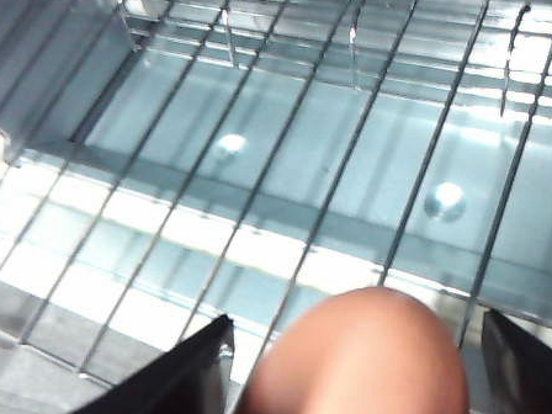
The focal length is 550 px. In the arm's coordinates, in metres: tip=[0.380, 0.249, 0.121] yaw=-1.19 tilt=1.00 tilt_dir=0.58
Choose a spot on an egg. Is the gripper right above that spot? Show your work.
Egg: pixel (348, 397)
Going straight down, the gripper lands at: (361, 330)
Error right in the image ≈ 0.004 m
Error up in the image ≈ -0.020 m
Image right, in the arm's axes = (cos(yaw), sin(yaw)) = (cos(-1.19), sin(-1.19)) = (0.372, -0.928)
Image up, in the arm's axes = (-sin(yaw), cos(yaw)) = (0.928, 0.372)
Move = error right × image right + error up × image up = 0.004 × (0.372, -0.928) + (-0.020) × (0.928, 0.372) = (-0.017, -0.011) m
Target = tip + move = (0.380, 0.249) + (-0.017, -0.011) = (0.363, 0.238) m
Distance to move = √((-0.017)² + (-0.011)²) = 0.02025 m
Lined up (within 0.02 m)? 0.02025 ≥ 0.02, so no
